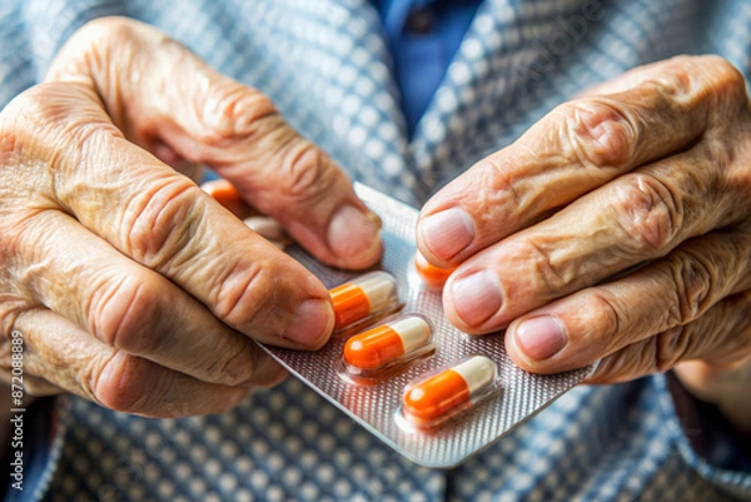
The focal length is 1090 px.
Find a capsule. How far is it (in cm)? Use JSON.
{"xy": [448, 391], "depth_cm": 21.5}
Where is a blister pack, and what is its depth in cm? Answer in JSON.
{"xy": [414, 357], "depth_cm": 22.9}
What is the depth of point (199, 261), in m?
0.21
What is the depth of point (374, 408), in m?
0.21
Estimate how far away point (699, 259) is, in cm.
23.5
